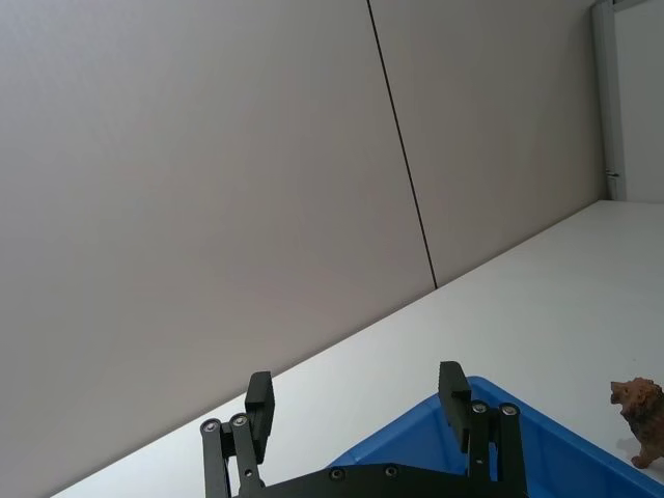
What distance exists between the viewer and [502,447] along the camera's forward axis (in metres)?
0.137

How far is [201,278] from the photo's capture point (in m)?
0.485

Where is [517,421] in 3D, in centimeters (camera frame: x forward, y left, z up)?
(14.4, -6.5, -6.3)

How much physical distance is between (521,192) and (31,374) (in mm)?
736

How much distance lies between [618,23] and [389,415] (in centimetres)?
71.7

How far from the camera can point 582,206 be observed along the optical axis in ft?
2.596

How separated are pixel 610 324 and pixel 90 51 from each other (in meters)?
0.630

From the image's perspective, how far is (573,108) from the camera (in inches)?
28.56

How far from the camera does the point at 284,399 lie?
49.0 centimetres

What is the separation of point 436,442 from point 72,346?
377 mm

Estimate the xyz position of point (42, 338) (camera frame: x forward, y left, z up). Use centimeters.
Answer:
(41.5, 29.9, -9.8)

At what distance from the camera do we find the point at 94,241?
1.404 feet

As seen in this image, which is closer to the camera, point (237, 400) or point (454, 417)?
point (454, 417)

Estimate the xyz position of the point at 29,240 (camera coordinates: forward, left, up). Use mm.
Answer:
(402, 302, 2)

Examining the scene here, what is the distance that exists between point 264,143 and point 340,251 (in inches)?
6.97

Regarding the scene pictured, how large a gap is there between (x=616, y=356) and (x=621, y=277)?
0.176 metres

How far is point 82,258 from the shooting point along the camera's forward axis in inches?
16.71

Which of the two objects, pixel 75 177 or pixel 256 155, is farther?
pixel 256 155

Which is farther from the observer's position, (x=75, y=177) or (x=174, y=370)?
(x=174, y=370)

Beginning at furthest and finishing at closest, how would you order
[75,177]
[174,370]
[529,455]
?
1. [174,370]
2. [75,177]
3. [529,455]

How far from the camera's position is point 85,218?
0.422 m

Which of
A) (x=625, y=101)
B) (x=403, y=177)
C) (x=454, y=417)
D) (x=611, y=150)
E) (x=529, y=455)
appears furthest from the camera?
(x=611, y=150)

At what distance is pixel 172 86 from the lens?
0.444 metres
